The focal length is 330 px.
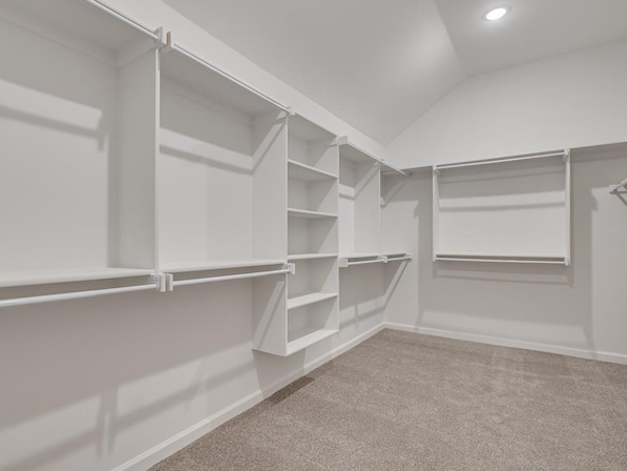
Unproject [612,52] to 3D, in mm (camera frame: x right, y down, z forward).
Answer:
(2776, -1699, 3099)

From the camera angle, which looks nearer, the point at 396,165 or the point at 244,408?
the point at 244,408

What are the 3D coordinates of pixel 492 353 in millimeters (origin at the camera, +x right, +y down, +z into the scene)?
(1776, 1176, 3283)

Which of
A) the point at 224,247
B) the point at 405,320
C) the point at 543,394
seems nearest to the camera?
the point at 224,247

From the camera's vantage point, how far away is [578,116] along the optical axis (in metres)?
3.21

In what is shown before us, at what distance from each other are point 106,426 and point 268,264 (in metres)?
1.07

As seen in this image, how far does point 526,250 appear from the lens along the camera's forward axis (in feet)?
11.3

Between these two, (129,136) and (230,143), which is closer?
(129,136)

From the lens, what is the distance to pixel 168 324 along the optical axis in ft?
5.70

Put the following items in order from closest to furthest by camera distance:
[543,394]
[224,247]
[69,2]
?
1. [69,2]
2. [224,247]
3. [543,394]

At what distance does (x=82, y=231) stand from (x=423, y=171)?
355 centimetres

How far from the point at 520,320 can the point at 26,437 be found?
3.96 meters

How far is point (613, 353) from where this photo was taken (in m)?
3.09

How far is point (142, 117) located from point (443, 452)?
7.29 ft

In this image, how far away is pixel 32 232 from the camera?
1.27 metres

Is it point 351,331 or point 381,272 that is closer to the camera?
point 351,331

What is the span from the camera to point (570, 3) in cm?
264

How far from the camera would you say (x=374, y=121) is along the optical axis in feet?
11.8

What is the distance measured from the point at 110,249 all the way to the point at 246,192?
0.91 m

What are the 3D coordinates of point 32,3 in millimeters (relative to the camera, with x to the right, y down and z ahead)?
(-1006, -827, 1193)

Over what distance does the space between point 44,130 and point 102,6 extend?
522mm

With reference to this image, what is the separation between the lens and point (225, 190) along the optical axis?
2054 millimetres

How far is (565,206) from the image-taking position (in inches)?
124
